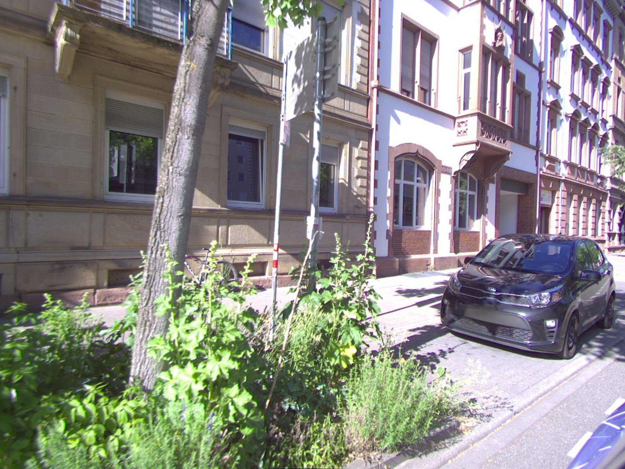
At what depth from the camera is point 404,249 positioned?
39.4ft

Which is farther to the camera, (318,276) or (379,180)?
(379,180)

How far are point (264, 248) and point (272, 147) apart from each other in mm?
6595

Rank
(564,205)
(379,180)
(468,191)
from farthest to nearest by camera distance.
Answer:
1. (564,205)
2. (468,191)
3. (379,180)

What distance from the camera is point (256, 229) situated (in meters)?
8.31

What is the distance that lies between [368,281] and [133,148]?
6919 mm

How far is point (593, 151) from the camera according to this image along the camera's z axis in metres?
24.2

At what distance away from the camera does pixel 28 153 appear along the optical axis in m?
5.65

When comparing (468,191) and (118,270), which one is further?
(468,191)

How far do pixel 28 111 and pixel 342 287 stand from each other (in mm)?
6520

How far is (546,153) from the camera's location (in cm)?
1893

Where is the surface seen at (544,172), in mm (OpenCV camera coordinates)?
(11137, -2849, 18855)

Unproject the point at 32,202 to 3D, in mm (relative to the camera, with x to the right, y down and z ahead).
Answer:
(-4158, -460, 5659)

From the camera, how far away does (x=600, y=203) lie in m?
25.2

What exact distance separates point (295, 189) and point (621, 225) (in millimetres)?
30041

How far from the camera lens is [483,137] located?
43.1 ft

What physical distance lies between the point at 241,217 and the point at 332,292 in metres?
2.42

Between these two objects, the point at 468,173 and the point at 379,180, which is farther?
the point at 468,173

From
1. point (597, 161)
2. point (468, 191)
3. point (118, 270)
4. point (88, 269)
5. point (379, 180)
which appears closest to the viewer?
point (88, 269)

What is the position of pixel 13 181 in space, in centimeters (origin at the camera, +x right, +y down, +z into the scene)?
(-438, -75, 557)

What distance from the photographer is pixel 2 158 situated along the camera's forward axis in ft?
18.5

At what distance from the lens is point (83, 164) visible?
1132cm

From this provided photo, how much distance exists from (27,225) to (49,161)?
0.98 m
